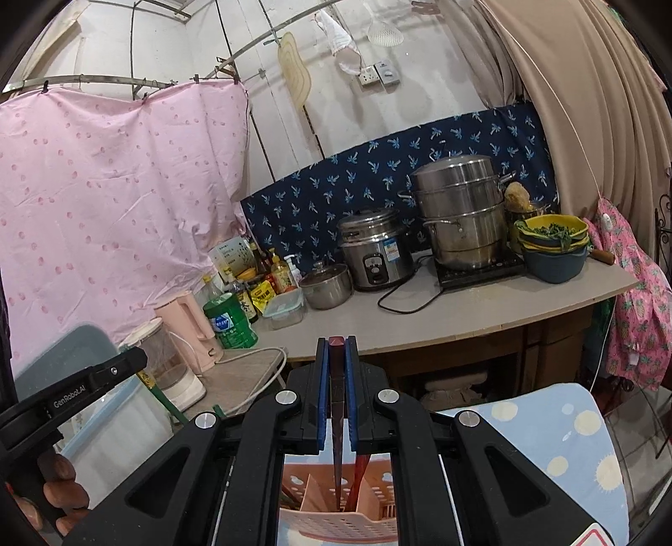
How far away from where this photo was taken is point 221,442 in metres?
0.063

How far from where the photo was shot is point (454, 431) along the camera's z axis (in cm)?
6.4

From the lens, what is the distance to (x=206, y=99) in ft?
2.885

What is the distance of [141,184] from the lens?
27.36 inches

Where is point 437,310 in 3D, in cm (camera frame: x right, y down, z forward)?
(26.8, 7.6, 66.4)

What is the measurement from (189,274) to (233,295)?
26.0 centimetres

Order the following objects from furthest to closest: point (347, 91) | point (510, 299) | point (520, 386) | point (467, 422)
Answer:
point (347, 91) > point (520, 386) > point (510, 299) > point (467, 422)

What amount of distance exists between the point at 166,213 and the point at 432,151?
3.477ft

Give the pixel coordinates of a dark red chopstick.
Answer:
(337, 403)

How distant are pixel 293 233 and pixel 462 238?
813 millimetres

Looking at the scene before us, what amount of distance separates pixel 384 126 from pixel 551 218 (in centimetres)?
78.6

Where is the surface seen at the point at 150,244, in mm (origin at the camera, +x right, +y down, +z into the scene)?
(-635, -128, 711)

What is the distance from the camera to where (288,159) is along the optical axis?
116.8 cm

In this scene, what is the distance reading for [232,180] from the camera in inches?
43.82

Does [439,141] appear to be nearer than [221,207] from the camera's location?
Yes

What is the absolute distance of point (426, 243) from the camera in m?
1.069

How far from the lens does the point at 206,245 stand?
3.426 feet

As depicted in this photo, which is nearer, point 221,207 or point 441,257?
point 441,257
